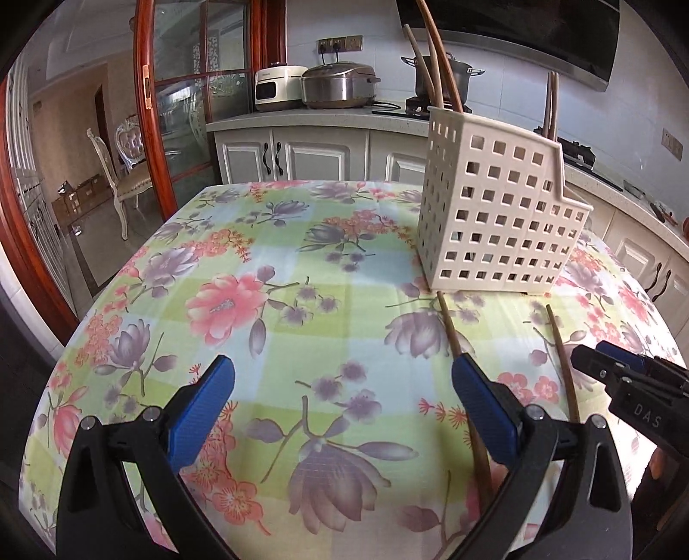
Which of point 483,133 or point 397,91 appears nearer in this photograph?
point 483,133

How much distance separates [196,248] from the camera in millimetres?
282

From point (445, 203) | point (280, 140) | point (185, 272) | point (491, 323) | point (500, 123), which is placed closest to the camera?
point (500, 123)

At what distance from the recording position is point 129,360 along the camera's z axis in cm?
16.1

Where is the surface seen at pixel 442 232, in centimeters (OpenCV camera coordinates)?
(7.4, -3.8, 18.6)

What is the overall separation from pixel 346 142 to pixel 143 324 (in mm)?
738

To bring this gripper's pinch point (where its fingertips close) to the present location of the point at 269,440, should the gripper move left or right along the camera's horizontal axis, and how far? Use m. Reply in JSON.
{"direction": "left", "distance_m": 0.042}

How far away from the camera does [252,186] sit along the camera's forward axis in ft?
1.414

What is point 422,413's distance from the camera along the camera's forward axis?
0.144m

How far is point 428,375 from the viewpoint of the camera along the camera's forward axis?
0.164m

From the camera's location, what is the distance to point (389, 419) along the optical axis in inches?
5.60

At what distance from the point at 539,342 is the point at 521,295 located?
59mm

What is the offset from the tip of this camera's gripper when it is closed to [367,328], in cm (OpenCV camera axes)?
(1.9, -0.2, 6.6)

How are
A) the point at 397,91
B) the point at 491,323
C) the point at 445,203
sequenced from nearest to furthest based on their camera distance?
1. the point at 445,203
2. the point at 491,323
3. the point at 397,91

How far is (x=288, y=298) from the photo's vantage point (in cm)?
22.0

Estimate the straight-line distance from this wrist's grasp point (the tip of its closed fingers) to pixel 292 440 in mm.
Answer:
63

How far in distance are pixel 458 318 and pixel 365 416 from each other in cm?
11.2

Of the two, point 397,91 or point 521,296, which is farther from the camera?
point 397,91

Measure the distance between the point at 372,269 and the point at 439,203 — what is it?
0.299 feet

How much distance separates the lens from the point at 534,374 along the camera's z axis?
15.6 centimetres

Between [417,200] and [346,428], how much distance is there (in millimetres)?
338

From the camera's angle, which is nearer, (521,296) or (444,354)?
(444,354)

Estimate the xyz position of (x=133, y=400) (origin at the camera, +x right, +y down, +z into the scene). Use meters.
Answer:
(-0.155, 0.086, 0.136)

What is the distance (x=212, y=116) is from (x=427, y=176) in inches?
54.73

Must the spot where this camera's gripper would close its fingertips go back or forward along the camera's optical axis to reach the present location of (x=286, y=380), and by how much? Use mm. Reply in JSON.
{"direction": "forward", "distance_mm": 32}

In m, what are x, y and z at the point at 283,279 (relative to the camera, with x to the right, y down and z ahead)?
(-0.054, -0.004, 0.239)

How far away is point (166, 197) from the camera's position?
997 millimetres
